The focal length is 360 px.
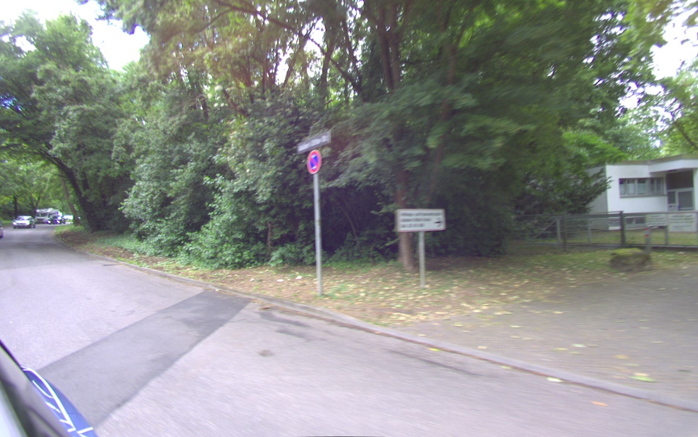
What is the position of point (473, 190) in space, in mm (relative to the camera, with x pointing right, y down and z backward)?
(3662, -740, -10213)

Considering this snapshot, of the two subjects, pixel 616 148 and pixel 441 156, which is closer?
pixel 441 156

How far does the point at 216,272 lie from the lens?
10.2m

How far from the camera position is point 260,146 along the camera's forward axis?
10.1 m

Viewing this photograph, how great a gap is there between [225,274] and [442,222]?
5895 mm

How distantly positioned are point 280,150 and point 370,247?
12.2 ft

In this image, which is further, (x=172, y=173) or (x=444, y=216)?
(x=172, y=173)

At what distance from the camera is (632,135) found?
53847 mm

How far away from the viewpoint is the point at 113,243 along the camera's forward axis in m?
19.8

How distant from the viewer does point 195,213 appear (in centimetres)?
1342

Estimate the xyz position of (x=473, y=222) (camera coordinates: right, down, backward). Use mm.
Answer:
(3778, 147, -10554)

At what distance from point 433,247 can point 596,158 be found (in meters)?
8.75

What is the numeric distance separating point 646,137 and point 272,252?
250ft

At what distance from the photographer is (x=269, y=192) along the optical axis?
9.22 metres

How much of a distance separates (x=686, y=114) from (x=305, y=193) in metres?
28.5

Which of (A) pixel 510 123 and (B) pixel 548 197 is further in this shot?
(B) pixel 548 197

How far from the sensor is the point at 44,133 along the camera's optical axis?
71.0 feet

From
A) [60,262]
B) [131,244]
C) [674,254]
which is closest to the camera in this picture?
[674,254]

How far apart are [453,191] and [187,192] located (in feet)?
33.0

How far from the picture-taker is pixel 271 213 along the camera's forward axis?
10043mm

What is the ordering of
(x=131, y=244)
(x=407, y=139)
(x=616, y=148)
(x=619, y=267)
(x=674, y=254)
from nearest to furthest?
(x=407, y=139)
(x=619, y=267)
(x=674, y=254)
(x=616, y=148)
(x=131, y=244)

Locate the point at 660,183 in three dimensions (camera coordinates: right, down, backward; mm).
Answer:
(20642, -2145, -23641)

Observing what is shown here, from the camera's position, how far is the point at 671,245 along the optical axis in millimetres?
11853
